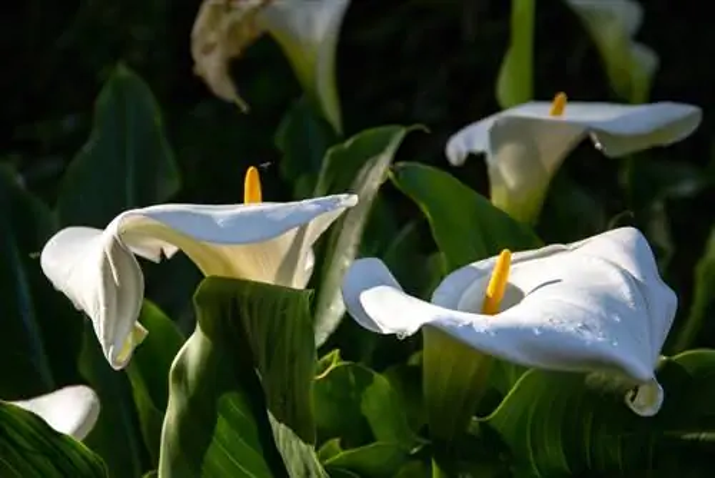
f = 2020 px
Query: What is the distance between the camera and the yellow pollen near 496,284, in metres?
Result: The camera is 0.858 meters from the yellow pollen near 496,284.
